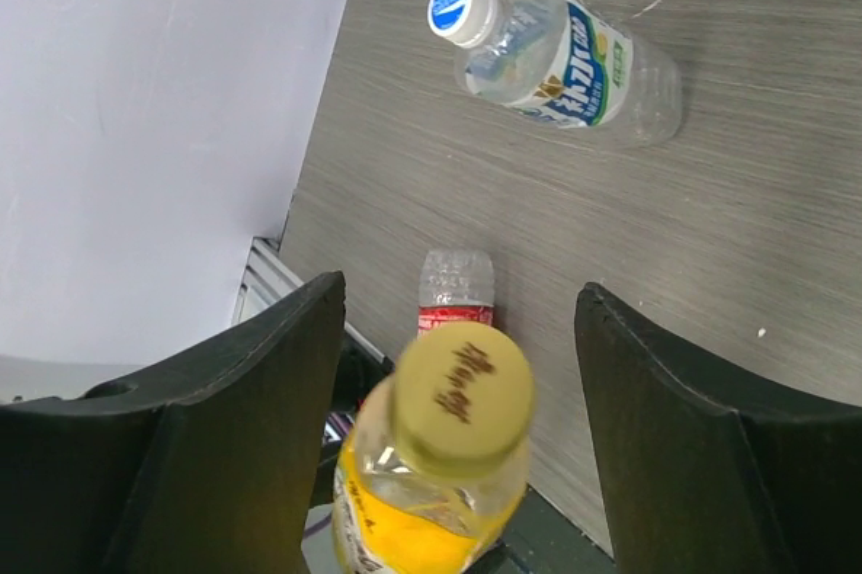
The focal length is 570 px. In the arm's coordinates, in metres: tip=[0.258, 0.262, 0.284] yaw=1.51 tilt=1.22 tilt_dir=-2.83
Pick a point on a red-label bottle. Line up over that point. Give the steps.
Red-label bottle: pixel (458, 291)
Where the gripper would land: (783, 317)
Error right in the picture ≈ -0.225 m
Error up in the picture ≈ 0.023 m
Picture right, in the arm's axes = (cos(yaw), sin(yaw)) = (cos(1.51), sin(1.51)) = (0.061, 0.998)
Picture up, in the arm's axes = (-sin(yaw), cos(yaw)) = (-0.998, 0.061)
Move = error right × picture right + error up × picture up = -0.225 × (0.061, 0.998) + 0.023 × (-0.998, 0.061) = (-0.037, -0.223) m
Goal = tip + move = (0.258, 0.262) + (-0.037, -0.223) = (0.221, 0.039) m
Distance to move = √((-0.037)² + (-0.223)²) = 0.226 m
Lined up before the move (within 0.02 m)? 0.226 ≥ 0.02, so no
